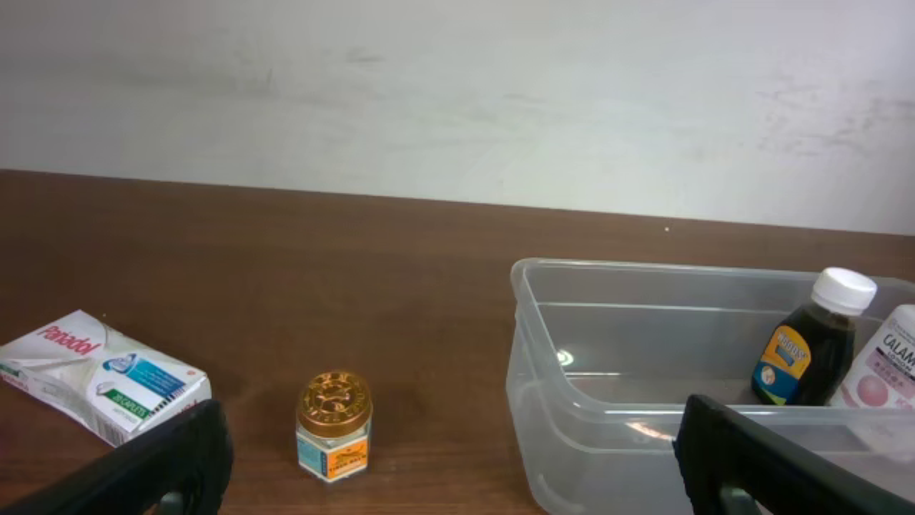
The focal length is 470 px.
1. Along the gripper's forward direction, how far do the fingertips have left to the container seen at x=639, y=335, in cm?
Approx. 21.7 cm.
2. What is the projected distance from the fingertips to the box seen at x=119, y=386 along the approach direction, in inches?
It's 5.0 in.
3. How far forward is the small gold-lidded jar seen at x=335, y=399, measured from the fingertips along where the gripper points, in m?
The small gold-lidded jar seen at x=335, y=399: 0.117 m.
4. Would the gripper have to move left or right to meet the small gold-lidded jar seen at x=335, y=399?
For the small gold-lidded jar seen at x=335, y=399, it's left.
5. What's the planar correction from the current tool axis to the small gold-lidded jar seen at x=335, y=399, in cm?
In the gripper's own frame, pointing the fingers straight at the small gold-lidded jar seen at x=335, y=399 calls for a shift of 6.6 cm left and 10.4 cm down.
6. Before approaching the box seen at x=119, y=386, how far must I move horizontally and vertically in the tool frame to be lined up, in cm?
To center the box seen at x=119, y=386 on the tool axis, the gripper moves 19.0 cm left and 10.5 cm down.
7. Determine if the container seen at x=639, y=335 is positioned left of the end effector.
no
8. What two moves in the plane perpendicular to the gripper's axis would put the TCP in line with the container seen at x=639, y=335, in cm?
In the gripper's own frame, pointing the fingers straight at the container seen at x=639, y=335 calls for a shift of 13.5 cm right and 13.3 cm down.
